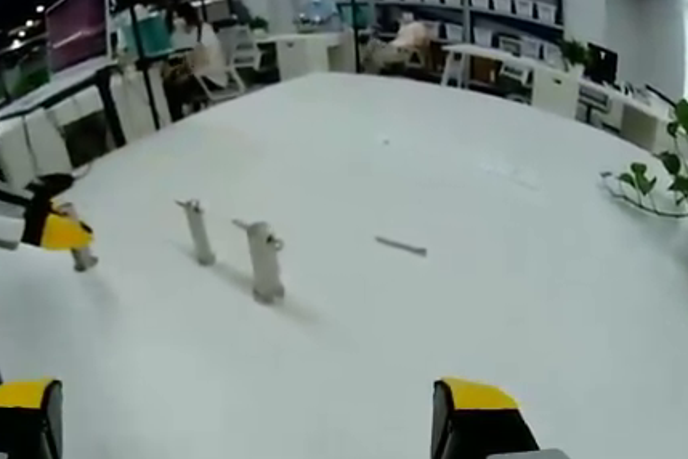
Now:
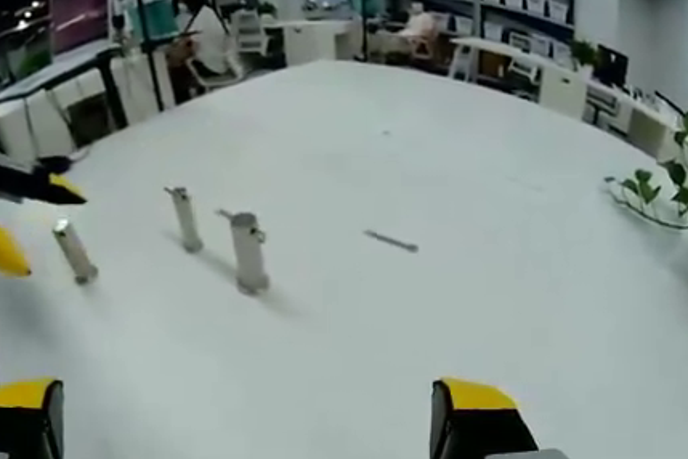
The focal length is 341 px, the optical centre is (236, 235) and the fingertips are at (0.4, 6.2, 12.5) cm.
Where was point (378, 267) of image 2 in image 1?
[388, 273]
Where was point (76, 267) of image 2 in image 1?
[86, 280]
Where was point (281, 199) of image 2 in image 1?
[288, 209]
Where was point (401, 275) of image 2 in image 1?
[410, 280]
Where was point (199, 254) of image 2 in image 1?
[213, 267]
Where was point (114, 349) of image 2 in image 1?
[128, 360]
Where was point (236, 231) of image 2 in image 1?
[252, 241]
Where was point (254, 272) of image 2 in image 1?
[270, 280]
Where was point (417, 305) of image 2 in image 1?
[428, 308]
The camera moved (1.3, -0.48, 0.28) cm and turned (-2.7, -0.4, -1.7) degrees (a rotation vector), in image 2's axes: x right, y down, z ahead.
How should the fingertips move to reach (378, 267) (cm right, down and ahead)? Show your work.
Match in image 1: (388, 273)
Lens distortion: too large to triangulate
Estimated depth ≈ 27.0 cm
Right of the camera ≈ 12.0 cm
Down from the camera ≈ 2.7 cm
From the fingertips = (right, down, depth) - fingertips = (12.0, 2.7, 27.0) - (0.4, 6.2, 12.5) = (11.6, -3.5, 14.5) cm
If I closed now, would that point be between the fingertips? no
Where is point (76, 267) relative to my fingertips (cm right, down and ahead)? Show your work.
Match in image 1: (86, 280)
Lens distortion: too large to triangulate
Estimated depth ≈ 29.4 cm
Right of the camera ≈ -15.0 cm
Down from the camera ≈ 3.0 cm
From the fingertips = (right, down, depth) - fingertips = (-15.0, 3.0, 29.4) - (0.4, 6.2, 12.5) = (-15.4, -3.2, 16.9) cm
If I closed now, would that point be between the fingertips? no
